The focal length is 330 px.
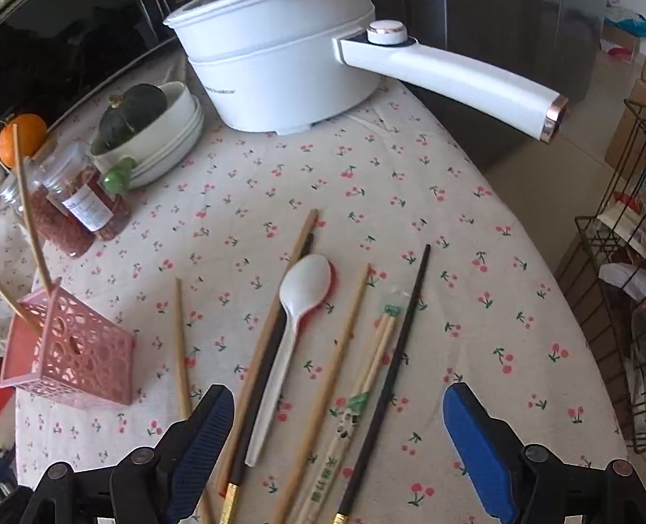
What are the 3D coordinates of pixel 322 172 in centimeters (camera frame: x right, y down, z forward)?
(-0.1, -8.7, 31.2)

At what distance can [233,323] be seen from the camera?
24.4 cm

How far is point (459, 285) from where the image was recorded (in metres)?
0.219

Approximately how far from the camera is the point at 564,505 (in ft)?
0.135

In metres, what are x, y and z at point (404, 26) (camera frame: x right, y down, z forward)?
(0.065, -0.207, 0.226)

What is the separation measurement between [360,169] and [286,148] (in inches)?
3.67

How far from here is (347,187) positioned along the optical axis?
0.295 meters

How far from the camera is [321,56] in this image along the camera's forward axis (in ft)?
0.903

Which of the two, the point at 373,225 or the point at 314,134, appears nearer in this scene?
the point at 373,225

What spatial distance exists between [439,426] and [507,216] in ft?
0.588

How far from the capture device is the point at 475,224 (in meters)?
0.245

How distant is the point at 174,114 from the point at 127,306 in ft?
0.727

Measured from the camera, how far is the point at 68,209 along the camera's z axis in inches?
11.81

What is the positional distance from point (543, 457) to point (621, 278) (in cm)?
32.9

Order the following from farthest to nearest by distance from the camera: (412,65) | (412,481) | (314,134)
(314,134) > (412,65) > (412,481)

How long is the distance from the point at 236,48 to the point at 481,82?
8.50 inches

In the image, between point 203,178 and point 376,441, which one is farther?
point 203,178

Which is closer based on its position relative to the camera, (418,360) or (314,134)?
(418,360)

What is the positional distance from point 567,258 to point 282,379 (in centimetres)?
42.4

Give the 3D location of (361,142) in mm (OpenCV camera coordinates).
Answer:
(39, -126, 326)

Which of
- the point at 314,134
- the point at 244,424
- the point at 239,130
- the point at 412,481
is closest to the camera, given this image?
the point at 412,481

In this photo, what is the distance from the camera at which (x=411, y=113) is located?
340 millimetres

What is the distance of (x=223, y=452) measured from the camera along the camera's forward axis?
7.28 inches
